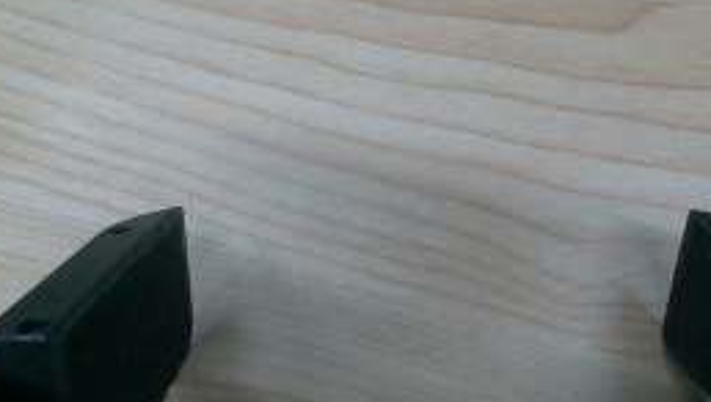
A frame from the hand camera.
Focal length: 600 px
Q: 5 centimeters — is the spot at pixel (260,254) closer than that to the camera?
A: no
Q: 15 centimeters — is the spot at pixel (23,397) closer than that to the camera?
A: yes
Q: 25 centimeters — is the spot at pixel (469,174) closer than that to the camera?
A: yes
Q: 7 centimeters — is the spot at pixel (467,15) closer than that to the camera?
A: no
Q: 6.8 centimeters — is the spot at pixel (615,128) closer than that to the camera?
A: no
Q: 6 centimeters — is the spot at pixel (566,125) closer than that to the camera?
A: no
